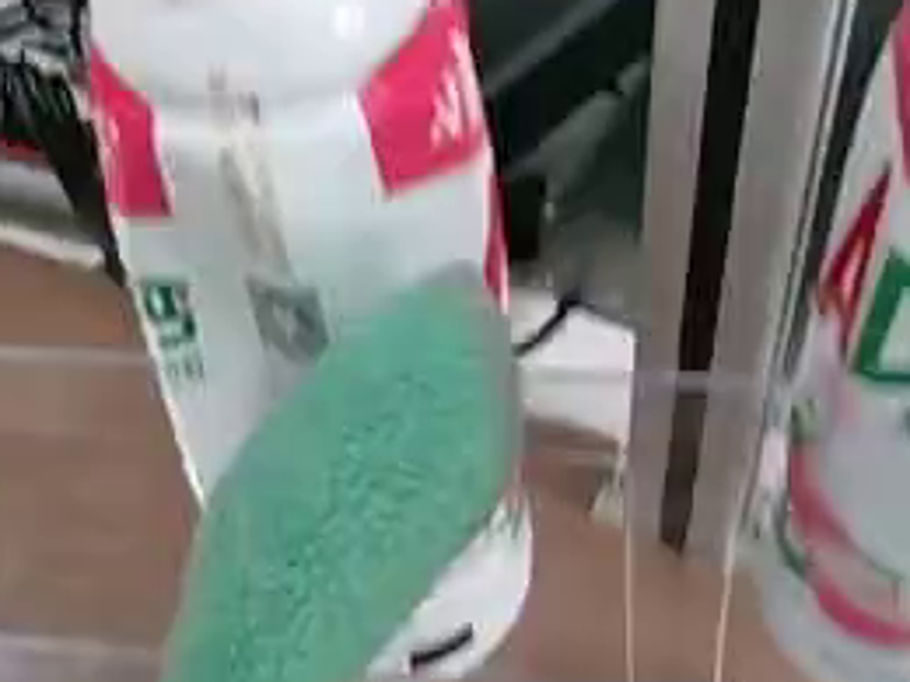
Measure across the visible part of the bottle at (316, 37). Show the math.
Real span: about 5.0 cm
Edges: (89, 81), (464, 10)
Apparent span = sqrt((464 - 89)^2 + (81 - 10)^2) = 382 px
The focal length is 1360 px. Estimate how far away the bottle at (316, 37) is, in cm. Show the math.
Distance = focal length * real span / apparent span = 1360 * 5.0 / 382 = 17.8 cm
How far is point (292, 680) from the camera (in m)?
0.139
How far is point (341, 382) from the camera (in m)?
0.155
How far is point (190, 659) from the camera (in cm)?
14.0
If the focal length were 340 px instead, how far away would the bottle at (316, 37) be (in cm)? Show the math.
Distance = focal length * real span / apparent span = 340 * 5.0 / 382 = 4.5 cm
